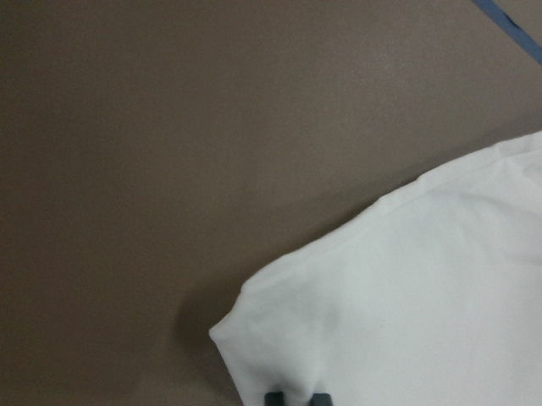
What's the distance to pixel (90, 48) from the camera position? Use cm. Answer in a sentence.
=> I'd say 14.3 cm.
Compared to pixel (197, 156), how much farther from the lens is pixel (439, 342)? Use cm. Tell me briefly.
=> Approximately 4.1 cm.
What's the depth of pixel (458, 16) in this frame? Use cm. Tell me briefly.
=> Roughly 20.5 cm.
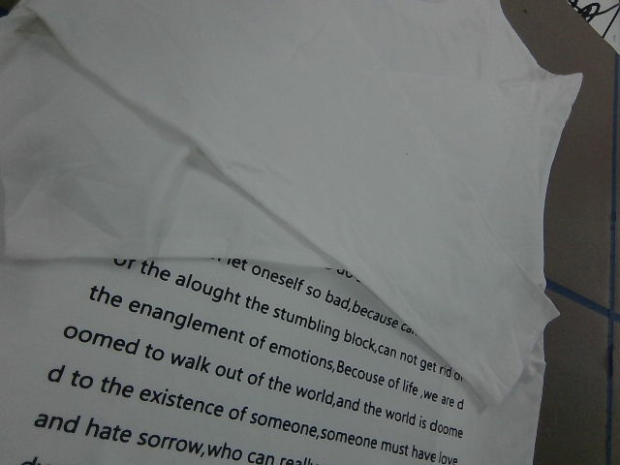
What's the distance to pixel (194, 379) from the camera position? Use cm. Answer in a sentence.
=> I'd say 27.3 cm.
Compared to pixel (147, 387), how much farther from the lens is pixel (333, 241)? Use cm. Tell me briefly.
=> Approximately 7.7 cm.
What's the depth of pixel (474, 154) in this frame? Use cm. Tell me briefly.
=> Roughly 44.4 cm.
